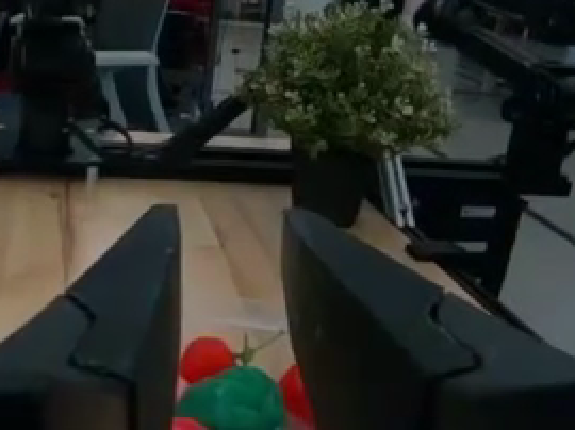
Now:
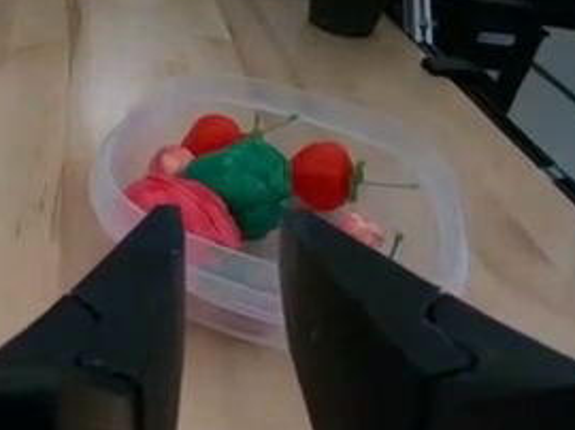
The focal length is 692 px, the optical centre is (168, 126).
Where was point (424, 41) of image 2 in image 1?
[407, 225]
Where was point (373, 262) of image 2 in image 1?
on the gripper
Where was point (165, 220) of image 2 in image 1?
on the gripper
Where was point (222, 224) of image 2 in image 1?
out of view
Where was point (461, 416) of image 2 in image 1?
on the gripper
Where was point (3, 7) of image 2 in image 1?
out of view
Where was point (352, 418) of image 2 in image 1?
on the gripper
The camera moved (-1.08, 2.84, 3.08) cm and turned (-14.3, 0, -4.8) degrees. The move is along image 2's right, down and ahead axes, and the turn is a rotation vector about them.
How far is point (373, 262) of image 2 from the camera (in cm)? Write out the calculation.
Match in image 1: it moves with the camera, so can't triangulate
Depth ~ 8.5 cm
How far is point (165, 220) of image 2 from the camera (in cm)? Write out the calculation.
Match in image 1: it moves with the camera, so can't triangulate
Depth ~ 10.3 cm
